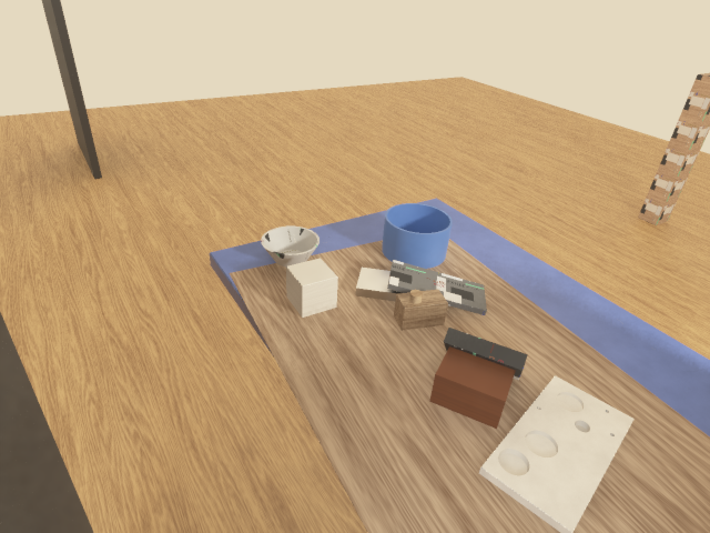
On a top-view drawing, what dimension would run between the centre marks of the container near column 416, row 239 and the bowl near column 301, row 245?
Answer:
approx. 220 mm
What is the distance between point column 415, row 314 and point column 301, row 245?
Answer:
approx. 266 mm
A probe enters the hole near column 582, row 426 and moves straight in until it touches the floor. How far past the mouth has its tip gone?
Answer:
approx. 8 mm
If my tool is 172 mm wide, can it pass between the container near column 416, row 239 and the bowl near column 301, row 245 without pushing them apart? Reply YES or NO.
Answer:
NO
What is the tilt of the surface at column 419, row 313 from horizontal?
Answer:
approx. 90°
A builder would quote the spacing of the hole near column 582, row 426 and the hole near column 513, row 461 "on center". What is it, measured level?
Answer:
approx. 105 mm
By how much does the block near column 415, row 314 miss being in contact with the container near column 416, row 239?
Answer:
approx. 114 mm
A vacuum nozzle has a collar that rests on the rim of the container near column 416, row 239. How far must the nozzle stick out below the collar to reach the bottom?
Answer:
approx. 64 mm
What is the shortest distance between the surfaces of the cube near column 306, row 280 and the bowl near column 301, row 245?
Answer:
approx. 50 mm
